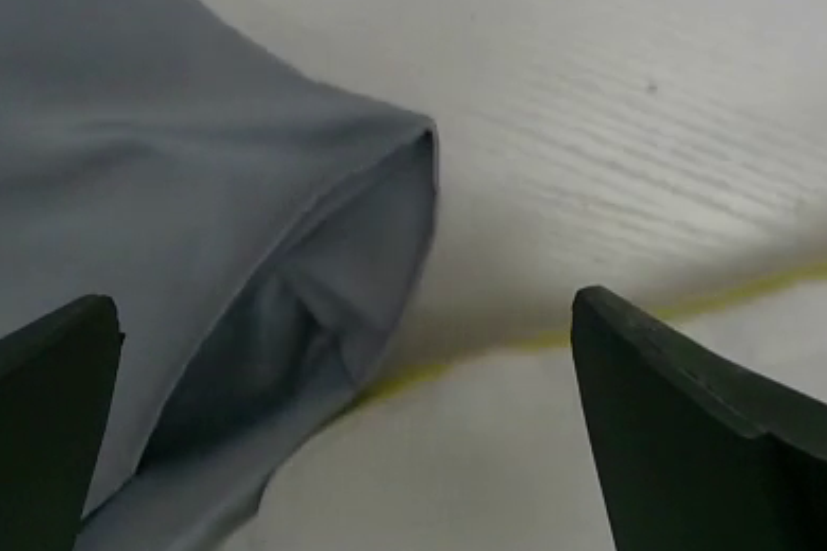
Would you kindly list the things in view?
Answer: Grey fabric, a pale surface, a whitish material with a yellow edge, and dark gripper fingers are in view.
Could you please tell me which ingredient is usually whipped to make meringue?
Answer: Egg whites
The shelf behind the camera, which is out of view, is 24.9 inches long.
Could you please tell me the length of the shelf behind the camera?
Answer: 24.9 inches
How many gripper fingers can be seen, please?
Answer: Two
how far forward along the gripper's pointing direction is the point at (541, 535) relative to the finger tips
Report lengths in millimetres. Digits only.
Answer: 14
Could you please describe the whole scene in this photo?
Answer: A piece of grey fabric, folded open at one edge, lies on the left over a pale surface with faint grain-like lines. A whitish area with a yellow edge covers the lower part of the view. Two dark gripper fingers reach in from the lower left and lower right.
